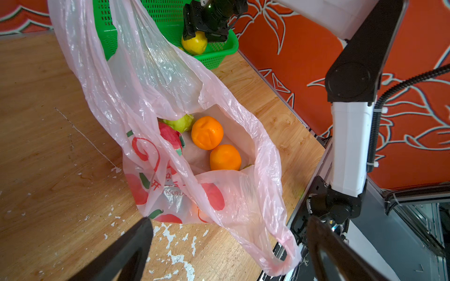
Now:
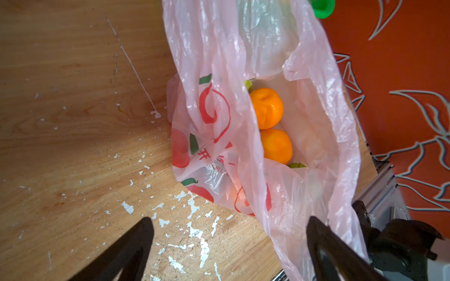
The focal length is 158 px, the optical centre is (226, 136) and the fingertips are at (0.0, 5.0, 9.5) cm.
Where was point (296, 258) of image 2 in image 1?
[256, 238]
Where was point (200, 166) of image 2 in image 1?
[157, 195]
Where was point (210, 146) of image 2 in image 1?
[156, 177]
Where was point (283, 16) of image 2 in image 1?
[187, 70]
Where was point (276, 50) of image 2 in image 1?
[192, 92]
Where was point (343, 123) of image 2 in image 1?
[251, 124]
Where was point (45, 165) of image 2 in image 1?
[18, 251]
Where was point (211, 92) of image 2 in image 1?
[137, 139]
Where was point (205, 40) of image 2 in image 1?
[120, 112]
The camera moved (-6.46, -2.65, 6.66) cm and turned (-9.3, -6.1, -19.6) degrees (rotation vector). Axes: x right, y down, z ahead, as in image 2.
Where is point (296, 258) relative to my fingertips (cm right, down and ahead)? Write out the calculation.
Match in image 1: (256, 238)
Lens distortion: small
Corrected for the turn = (256, 238) rotated by (9.3, 6.1, 19.6) degrees = (241, 213)
Parallax in x = 241 - 296 = -55 px
Pixels from centre = 241 - 226 = 15 px
Depth = (focal length * move right - pixels from centre * move ahead) / parallax = (158 * (-6.46) - 15 * 6.66) / (-55) = (-1020.68 - 99.9) / (-55) = -1120.58 / (-55) = 20.4 cm
Right of the camera: about 8.9 cm
Down from the camera: about 14.9 cm
From the fingertips = (right, down, depth) - fingertips = (8.9, 14.9, 20.4) - (0.0, 5.0, 9.5) = (8.9, 9.9, 10.9) cm
Between the fingers? no
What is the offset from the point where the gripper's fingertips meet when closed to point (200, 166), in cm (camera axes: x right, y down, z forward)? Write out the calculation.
Match in image 1: (157, 195)
Lens distortion: small
Corrected for the turn = (157, 195) rotated by (9.3, 6.1, 19.6) degrees = (168, 144)
Parallax in x = 168 - 200 = -32 px
Pixels from centre = 168 - 226 = -58 px
Depth = (focal length * move right - pixels from centre * move ahead) / parallax = (158 * (-6.46) - (-58) * 6.66) / (-32) = (-1020.68 - (-386.28)) / (-32) = -634.4 / (-32) = 19.8 cm
Right of the camera: about -3.3 cm
Down from the camera: about 3.5 cm
From the fingertips = (right, down, depth) - fingertips = (-3.3, 3.5, 19.8) - (0.0, 5.0, 9.5) = (-3.3, -1.5, 10.3) cm
Between the fingers? no
